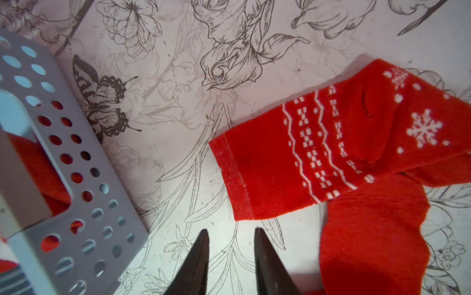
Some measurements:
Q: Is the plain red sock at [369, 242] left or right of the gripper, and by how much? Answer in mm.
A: right by 117
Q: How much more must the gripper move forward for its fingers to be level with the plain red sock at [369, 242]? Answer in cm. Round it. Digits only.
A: 3
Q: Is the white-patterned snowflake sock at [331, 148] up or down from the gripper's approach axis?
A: up
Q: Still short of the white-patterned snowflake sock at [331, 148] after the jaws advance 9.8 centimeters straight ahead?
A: Nope.
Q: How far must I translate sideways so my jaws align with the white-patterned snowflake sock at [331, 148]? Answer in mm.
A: right by 81
